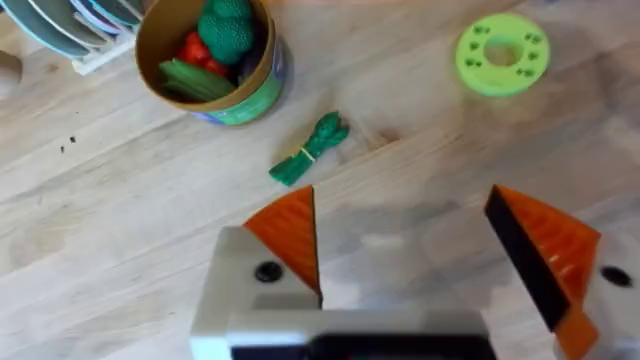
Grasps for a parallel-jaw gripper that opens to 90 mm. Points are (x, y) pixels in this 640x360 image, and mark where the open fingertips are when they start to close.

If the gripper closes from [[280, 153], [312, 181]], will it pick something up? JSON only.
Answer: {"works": true}

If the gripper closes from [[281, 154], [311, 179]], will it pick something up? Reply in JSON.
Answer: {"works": true}

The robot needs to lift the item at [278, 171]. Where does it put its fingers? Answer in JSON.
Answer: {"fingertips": [[299, 140], [324, 166]]}

